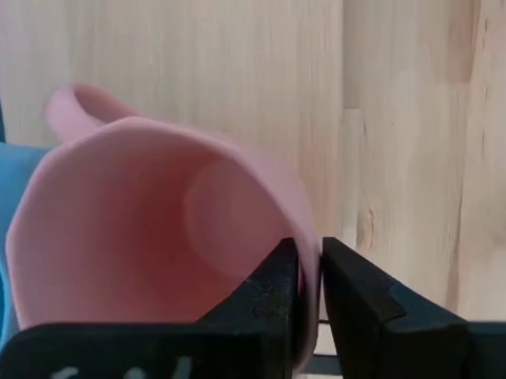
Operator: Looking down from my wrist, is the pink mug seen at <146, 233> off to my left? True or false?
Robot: true
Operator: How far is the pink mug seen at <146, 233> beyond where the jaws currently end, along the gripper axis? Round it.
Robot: 3 cm
